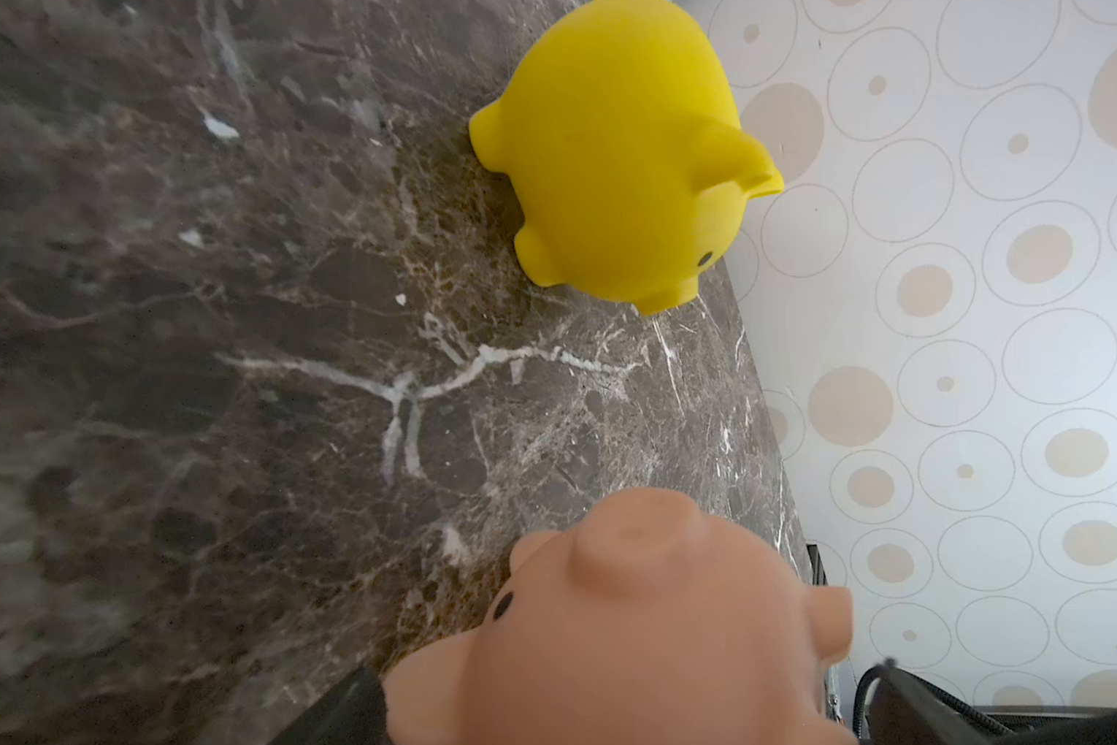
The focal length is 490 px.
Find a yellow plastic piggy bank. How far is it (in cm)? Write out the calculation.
Pixel: (625, 153)
Opposite edges: (517, 69), (727, 246)
Size in the image = sqrt((727 - 517)**2 + (246 - 69)**2) = 275 px
Actual size ~ 10.7 cm
Depth = focal length * actual size / size in the image = 490 * 10.7 / 275 = 19.1 cm
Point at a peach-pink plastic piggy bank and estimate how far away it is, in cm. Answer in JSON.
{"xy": [620, 721], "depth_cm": 9.2}
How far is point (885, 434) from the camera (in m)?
0.653
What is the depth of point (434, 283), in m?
0.175
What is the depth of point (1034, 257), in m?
0.544
